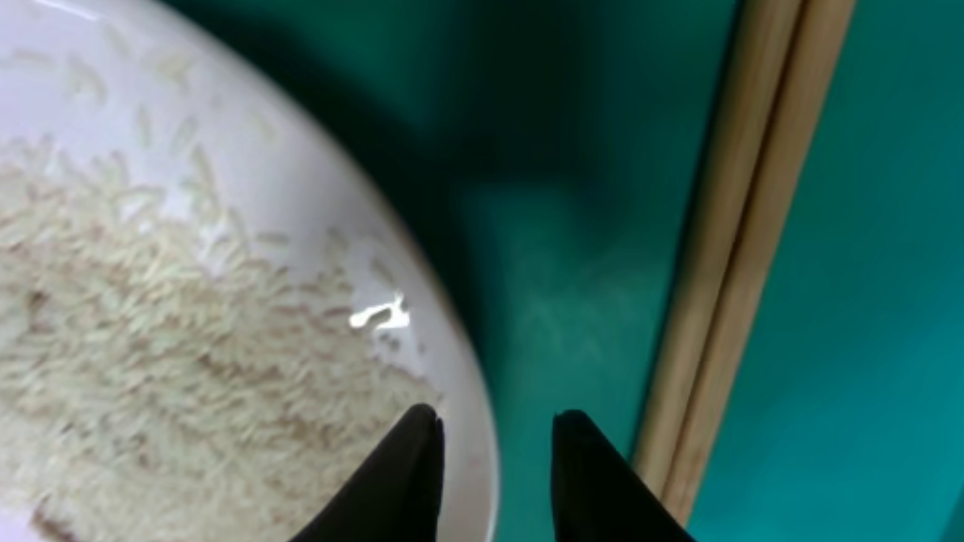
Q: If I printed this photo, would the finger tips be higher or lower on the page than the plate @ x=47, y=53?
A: Lower.
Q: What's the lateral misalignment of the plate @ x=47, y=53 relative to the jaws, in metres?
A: 0.073 m to the left.
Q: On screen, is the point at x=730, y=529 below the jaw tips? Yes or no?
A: Yes.
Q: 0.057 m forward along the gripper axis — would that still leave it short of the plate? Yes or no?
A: No.
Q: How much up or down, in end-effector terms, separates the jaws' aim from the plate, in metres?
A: 0.054 m up.
